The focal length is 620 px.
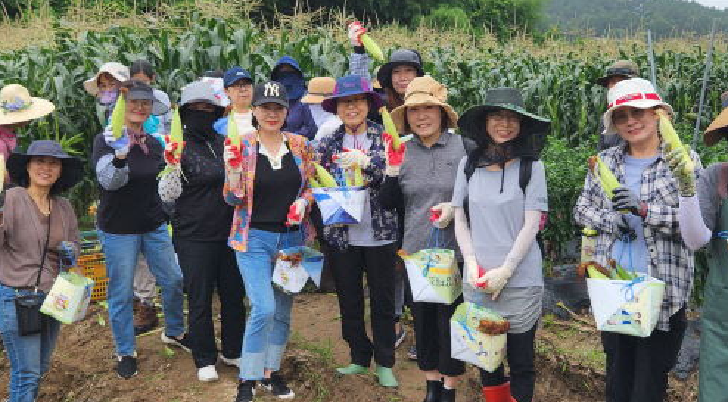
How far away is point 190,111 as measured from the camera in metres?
4.18

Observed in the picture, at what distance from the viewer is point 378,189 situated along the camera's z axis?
13.6 ft

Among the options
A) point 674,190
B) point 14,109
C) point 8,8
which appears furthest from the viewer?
point 8,8

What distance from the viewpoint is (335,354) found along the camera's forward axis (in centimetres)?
522

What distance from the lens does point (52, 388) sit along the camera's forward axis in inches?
192

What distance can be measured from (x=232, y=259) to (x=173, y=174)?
0.78m

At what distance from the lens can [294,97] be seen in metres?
5.22

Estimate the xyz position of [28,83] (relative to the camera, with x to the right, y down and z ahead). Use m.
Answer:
(-4.02, -1.41, 7.42)

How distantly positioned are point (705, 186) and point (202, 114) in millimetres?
3045

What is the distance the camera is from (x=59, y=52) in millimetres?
7966

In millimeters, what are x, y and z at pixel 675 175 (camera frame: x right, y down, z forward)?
(1322, -106, 2621)

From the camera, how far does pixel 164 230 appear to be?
15.4ft

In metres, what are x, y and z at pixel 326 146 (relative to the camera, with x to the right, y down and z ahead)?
(-0.26, -0.37, 4.20)

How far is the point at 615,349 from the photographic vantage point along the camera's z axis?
3328mm

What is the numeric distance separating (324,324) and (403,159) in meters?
2.48

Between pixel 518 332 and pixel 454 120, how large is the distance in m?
1.42

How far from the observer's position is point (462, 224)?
3.55m

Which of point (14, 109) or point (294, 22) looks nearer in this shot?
point (14, 109)

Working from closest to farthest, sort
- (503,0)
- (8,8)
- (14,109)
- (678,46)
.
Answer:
1. (14,109)
2. (678,46)
3. (8,8)
4. (503,0)

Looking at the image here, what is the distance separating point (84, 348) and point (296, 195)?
2.80m

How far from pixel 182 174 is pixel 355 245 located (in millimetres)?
1247

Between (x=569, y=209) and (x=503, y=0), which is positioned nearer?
(x=569, y=209)

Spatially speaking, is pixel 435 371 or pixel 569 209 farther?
pixel 569 209
